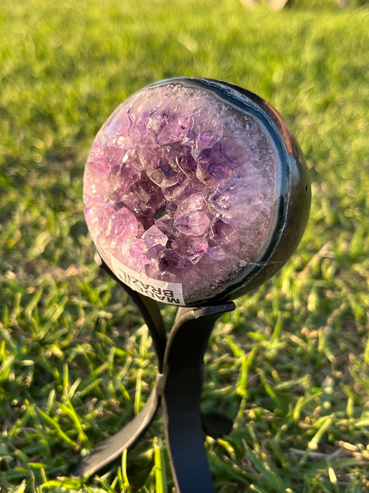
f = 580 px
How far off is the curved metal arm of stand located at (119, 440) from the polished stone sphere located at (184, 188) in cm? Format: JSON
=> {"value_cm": 14.2}
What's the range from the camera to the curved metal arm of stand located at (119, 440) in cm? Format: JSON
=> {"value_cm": 27.7}
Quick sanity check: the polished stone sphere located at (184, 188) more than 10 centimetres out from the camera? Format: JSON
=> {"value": true}
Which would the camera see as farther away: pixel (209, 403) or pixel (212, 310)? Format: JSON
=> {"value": "pixel (209, 403)"}
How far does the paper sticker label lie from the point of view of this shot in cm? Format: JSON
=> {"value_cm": 20.3}
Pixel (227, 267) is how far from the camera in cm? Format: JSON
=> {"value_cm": 19.3}
